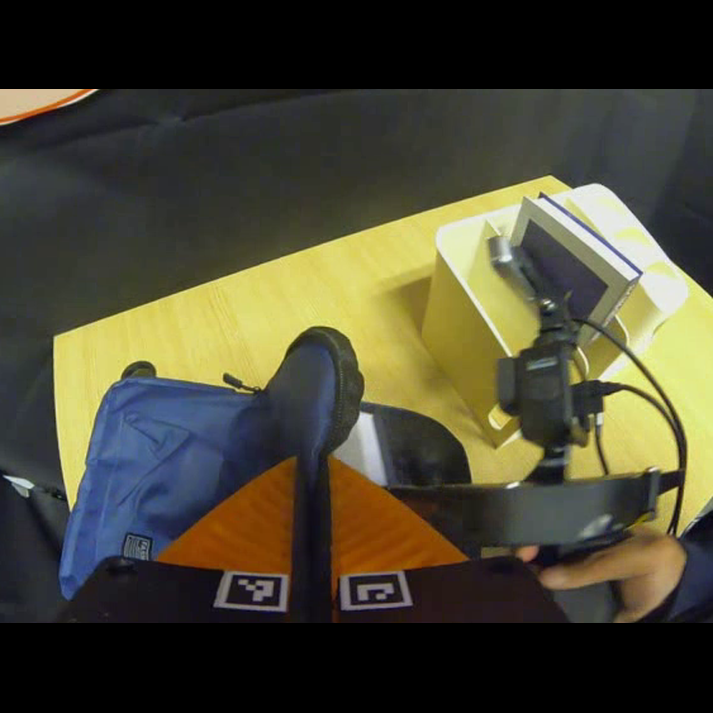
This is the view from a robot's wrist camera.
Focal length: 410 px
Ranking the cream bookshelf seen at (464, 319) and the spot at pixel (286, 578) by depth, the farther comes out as the cream bookshelf seen at (464, 319).
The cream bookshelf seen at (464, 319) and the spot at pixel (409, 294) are 20 cm apart.
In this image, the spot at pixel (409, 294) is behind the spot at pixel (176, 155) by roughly 26 cm.
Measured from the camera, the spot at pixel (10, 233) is 35 cm away.
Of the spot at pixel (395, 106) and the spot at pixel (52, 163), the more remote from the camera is the spot at pixel (395, 106).
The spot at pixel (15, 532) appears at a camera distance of 45 cm.
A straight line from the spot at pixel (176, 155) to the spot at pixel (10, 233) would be 25 cm long.
